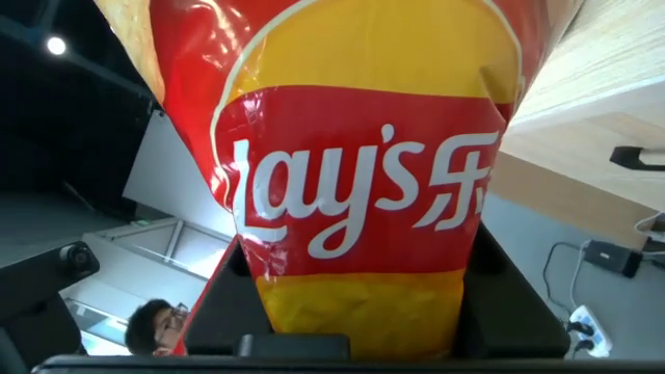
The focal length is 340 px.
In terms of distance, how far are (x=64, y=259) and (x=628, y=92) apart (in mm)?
399

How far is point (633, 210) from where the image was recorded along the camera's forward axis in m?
1.233

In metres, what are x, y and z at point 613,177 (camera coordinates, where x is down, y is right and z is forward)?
(-0.012, 0.275, 0.330)

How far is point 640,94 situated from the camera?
0.181m

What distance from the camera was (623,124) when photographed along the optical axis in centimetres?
20.2

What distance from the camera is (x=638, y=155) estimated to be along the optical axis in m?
0.241

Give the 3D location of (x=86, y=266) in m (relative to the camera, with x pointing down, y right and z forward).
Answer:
(0.064, -0.203, 0.282)

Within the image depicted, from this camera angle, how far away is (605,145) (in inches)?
9.91

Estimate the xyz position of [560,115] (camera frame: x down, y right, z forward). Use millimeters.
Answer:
(-55, 171, 252)

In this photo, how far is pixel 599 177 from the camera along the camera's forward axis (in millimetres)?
353

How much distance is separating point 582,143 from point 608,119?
0.071m

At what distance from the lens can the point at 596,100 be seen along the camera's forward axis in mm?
215

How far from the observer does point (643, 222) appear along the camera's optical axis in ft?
4.055

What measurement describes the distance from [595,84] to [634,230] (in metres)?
1.405

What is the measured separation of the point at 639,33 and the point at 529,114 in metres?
0.107

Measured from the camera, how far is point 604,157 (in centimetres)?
28.2
